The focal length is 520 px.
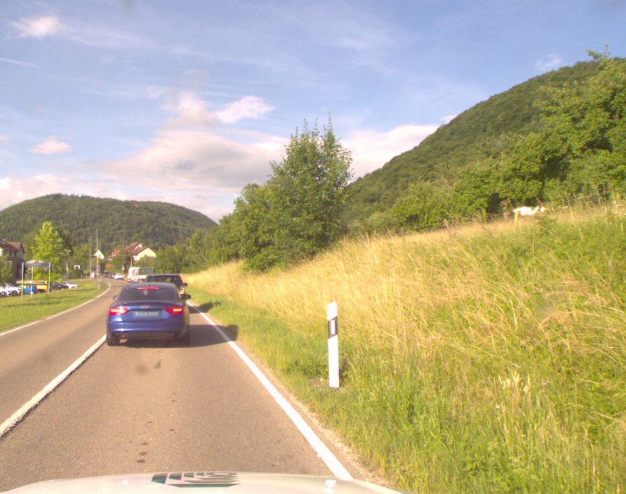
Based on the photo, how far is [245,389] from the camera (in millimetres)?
6888

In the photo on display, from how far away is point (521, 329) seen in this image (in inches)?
295

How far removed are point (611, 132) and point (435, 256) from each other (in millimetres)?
14306

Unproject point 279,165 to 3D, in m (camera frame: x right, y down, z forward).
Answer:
(-2.05, -4.35, 28.94)

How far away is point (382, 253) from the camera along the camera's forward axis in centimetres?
1814

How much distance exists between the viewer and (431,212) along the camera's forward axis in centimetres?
5089

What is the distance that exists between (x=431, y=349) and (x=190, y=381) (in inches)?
136

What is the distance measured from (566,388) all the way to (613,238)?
457 centimetres

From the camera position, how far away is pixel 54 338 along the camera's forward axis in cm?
1157

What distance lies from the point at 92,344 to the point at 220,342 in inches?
113

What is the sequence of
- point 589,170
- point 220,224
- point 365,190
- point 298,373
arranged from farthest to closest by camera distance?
point 220,224 → point 365,190 → point 589,170 → point 298,373

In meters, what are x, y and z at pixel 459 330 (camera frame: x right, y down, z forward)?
(2.16, 1.32, 8.97)

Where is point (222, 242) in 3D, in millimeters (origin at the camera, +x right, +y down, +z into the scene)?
(-11636, -547, 64772)

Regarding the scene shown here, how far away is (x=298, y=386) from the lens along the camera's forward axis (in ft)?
22.6

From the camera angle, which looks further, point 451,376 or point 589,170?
point 589,170

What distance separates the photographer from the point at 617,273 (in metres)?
9.14

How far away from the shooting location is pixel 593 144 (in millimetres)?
28654

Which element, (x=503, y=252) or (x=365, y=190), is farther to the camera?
(x=365, y=190)

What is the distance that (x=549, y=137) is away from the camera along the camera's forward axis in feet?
88.2

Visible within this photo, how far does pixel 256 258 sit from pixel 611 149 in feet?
64.0

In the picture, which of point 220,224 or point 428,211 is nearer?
point 428,211

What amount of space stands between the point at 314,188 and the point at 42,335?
1841 centimetres

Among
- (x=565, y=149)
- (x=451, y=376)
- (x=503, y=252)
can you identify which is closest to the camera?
(x=451, y=376)
